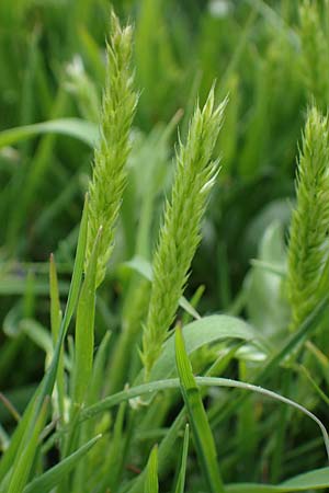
Q1. Could you estimate how far the broad green leaf located at (202, 339) is from the camera? (Unit: cm) Return JSON.
A1. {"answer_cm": 27.4}

